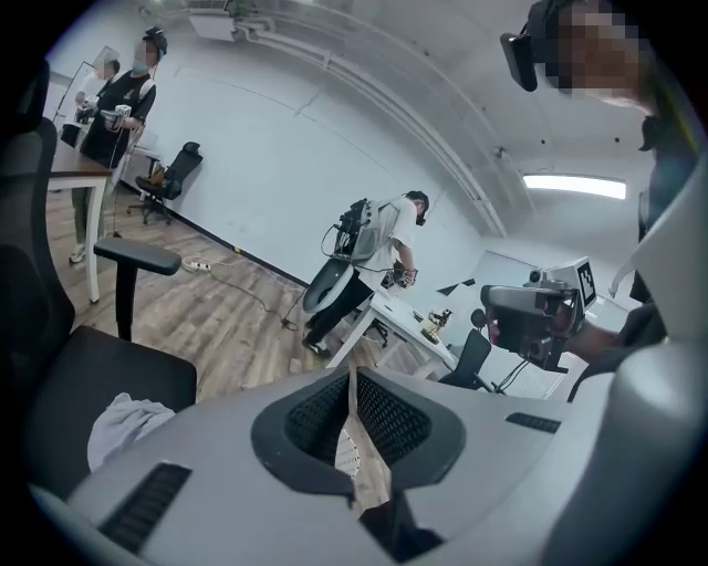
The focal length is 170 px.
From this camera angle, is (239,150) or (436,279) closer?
(239,150)

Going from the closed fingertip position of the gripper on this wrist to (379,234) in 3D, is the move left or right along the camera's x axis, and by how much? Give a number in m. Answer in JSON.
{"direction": "right", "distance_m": 0.158}

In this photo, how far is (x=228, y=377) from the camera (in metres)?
0.742

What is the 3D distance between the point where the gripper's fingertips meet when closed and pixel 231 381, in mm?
1060

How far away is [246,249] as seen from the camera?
7.086 feet

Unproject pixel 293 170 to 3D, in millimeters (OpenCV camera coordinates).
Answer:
(-826, -1547, 1937)

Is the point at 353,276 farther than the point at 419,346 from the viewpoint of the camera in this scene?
Yes

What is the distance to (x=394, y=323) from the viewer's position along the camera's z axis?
911 mm

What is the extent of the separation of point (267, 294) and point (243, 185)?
158.0 cm

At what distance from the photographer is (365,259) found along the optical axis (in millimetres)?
1106

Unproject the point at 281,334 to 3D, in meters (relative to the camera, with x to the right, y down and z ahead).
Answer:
(-0.636, 0.437, 1.355)

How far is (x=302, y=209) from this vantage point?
7.047 feet

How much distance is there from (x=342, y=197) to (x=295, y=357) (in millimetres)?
2079

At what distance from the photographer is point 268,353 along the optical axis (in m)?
1.091

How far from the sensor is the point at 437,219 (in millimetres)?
2547

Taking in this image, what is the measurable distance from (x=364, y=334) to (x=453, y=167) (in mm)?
2733

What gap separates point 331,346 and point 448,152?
112.59 inches

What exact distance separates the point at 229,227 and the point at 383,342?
2.824 m

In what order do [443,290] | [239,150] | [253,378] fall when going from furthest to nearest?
[239,150] → [443,290] → [253,378]

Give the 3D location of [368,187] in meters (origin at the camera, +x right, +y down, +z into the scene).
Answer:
(0.207, -1.406, 2.207)

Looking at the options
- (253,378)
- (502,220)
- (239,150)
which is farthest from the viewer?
(502,220)

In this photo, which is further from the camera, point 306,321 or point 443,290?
point 306,321

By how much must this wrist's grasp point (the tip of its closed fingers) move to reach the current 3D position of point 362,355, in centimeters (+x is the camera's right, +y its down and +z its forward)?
(7.9, 75.4, 169.6)

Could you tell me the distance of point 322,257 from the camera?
95.71 inches

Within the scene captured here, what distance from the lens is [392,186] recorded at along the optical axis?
7.388 feet

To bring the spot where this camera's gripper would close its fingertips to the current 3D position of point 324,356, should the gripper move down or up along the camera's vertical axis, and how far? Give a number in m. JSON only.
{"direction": "down", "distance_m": 0.597}

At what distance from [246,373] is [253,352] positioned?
0.632 ft
